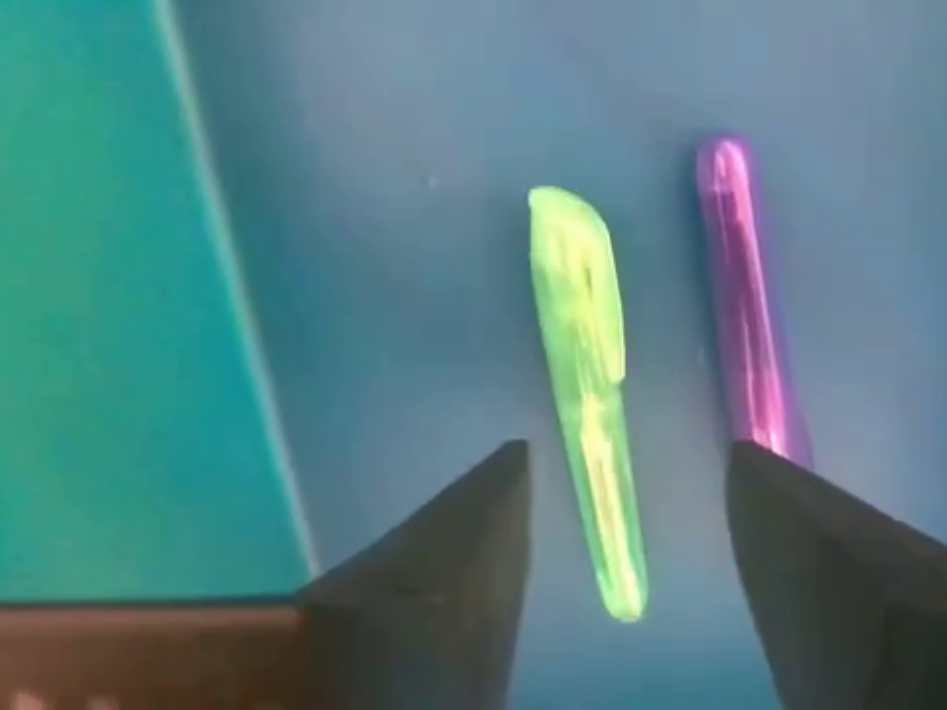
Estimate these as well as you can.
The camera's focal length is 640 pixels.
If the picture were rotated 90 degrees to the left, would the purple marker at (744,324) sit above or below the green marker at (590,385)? above
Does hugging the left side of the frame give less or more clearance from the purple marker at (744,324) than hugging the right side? more
